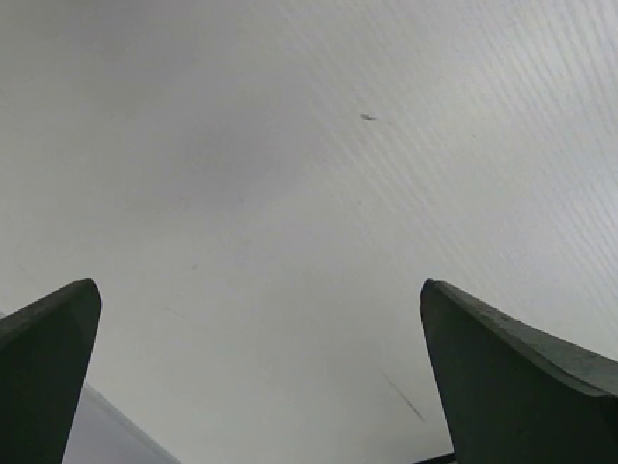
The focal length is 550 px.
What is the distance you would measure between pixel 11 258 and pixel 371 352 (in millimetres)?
247

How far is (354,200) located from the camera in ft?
1.006

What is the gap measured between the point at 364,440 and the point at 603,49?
312mm

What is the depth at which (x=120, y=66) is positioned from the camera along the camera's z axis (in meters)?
0.270

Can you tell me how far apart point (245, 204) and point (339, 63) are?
9.5 centimetres

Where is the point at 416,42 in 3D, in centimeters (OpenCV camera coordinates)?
(4.9, -8.6, 25.6)

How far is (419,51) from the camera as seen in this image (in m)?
0.258

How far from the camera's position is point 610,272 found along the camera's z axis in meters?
0.323

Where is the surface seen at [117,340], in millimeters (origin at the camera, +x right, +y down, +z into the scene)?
(-138, 78, 386)

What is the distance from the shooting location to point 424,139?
283 mm

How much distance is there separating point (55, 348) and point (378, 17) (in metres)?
0.201

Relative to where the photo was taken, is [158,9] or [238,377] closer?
[158,9]

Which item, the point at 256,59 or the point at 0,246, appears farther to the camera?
the point at 0,246

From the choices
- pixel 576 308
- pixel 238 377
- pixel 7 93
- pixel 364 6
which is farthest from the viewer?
pixel 238 377

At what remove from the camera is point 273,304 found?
1.165 feet

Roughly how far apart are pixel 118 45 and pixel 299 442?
12.72 inches

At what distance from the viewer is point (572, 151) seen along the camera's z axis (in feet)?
0.924

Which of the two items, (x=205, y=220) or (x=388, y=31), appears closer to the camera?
(x=388, y=31)

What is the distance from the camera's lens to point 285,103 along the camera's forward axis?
0.908 ft

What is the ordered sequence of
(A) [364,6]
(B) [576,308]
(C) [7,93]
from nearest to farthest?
1. (A) [364,6]
2. (C) [7,93]
3. (B) [576,308]

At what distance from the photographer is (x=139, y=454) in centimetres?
50.8

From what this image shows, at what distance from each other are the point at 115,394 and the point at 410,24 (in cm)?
34.0

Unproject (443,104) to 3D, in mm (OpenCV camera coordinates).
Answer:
(64, -61, 272)
